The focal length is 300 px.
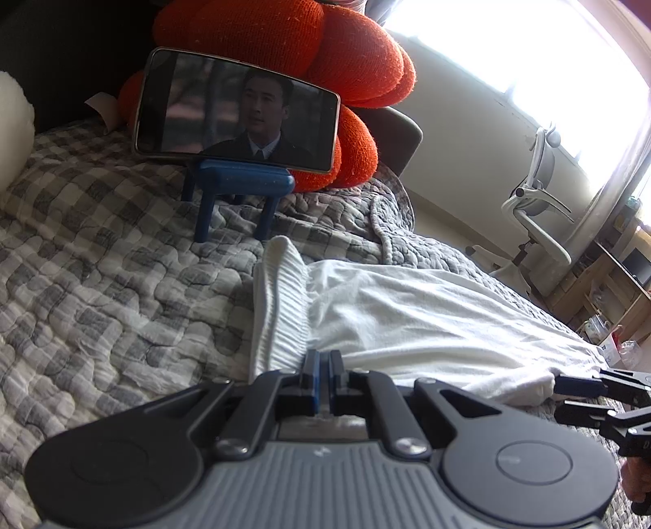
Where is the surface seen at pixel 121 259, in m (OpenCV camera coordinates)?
(-0.125, -0.017, 0.161)

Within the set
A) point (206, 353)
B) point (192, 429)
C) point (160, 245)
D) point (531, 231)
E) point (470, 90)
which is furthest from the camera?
point (470, 90)

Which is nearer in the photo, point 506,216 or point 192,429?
point 192,429

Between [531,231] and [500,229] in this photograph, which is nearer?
[531,231]

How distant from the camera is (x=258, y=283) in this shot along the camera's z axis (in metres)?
0.179

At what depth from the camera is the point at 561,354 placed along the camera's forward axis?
12.09 inches

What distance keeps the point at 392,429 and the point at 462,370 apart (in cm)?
14.2

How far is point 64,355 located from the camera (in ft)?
0.348

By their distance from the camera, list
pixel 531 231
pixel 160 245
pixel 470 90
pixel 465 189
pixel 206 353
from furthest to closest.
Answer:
1. pixel 465 189
2. pixel 470 90
3. pixel 531 231
4. pixel 160 245
5. pixel 206 353

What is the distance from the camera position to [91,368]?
110 millimetres

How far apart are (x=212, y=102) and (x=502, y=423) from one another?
223 mm

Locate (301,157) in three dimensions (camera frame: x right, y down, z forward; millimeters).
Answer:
(-15, -104, 227)

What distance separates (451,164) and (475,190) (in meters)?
0.267

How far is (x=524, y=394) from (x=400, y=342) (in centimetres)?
10.6

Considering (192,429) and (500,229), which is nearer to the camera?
(192,429)

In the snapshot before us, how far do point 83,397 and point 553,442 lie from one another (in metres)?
0.170

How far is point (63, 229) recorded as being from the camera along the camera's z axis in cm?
15.1

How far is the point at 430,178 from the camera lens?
6.389 ft

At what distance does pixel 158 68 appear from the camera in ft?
0.438

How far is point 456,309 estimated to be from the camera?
237mm

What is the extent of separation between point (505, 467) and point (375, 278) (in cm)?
17.8

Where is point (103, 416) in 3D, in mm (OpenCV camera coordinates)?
(-95, 56, 99)

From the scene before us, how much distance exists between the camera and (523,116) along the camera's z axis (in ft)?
5.053
